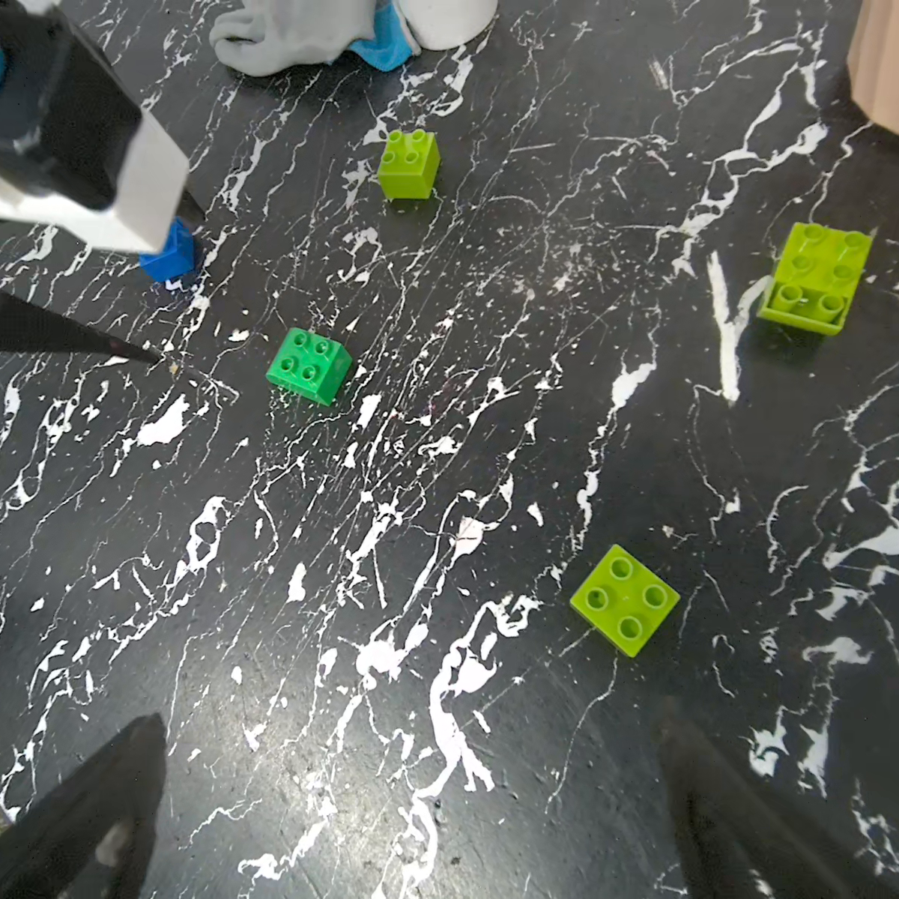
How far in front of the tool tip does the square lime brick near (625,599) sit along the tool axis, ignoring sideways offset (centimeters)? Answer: 10.4
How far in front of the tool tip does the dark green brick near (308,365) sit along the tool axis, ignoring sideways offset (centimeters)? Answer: 22.2
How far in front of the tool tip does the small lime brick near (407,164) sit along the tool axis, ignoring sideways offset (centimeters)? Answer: 29.9
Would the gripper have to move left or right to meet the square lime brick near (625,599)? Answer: right
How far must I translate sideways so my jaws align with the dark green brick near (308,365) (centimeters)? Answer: left by 6.4
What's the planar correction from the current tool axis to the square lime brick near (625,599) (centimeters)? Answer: right by 8.8 / down by 5.8
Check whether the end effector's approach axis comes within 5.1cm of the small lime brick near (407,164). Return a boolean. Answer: false
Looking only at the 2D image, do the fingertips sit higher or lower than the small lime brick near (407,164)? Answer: lower
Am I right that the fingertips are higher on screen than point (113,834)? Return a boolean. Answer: true
